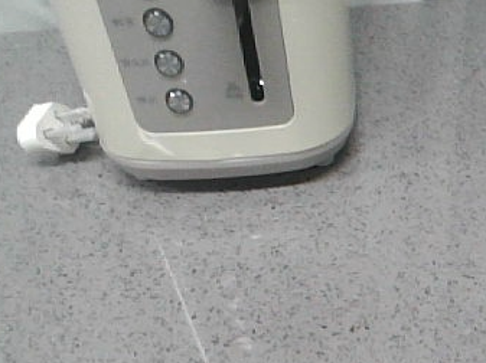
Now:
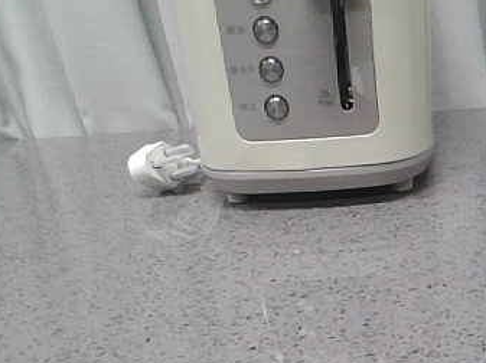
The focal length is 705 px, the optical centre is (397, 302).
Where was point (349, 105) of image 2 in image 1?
[260, 97]
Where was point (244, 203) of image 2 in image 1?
[150, 184]
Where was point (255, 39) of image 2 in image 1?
[148, 32]
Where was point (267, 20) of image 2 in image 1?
[159, 13]
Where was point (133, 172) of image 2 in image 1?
[24, 143]
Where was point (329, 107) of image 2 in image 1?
[238, 100]
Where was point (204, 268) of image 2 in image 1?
[119, 296]
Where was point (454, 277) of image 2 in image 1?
[377, 315]
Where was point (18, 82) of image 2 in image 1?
out of view
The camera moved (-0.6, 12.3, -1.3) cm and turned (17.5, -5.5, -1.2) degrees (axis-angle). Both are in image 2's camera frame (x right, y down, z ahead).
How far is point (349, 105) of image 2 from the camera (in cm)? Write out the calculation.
Match in image 1: (260, 97)
Lens distortion: small
Without the rotation = (260, 97) rotated by (-17.5, 5.5, 1.2) degrees = (336, 317)
Disparity in y = 317 − 105 = 212 px
Pixels from centre = 317 − 302 = 15 px
Depth = (focal length × move down − pixels from centre × move ahead) ÷ disparity = (705 × 12.3 − 15 × (-1.3)) ÷ 212 = (8671.5 − (-19.5)) ÷ 212 = 8691 ÷ 212 = 41.0 cm
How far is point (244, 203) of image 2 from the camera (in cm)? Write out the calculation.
Match in image 1: (150, 184)
Lens distortion: small
Without the rotation = (150, 184) rotated by (-17.5, 5.5, 1.2) degrees = (225, 397)
Disparity in y = 397 − 203 = 194 px
Pixels from centre = 397 − 302 = 95 px
Depth = (focal length × move down − pixels from centre × move ahead) ÷ disparity = (705 × 12.3 − 95 × (-1.3)) ÷ 194 = (8671.5 − (-123.5)) ÷ 194 = 8795 ÷ 194 = 45.3 cm
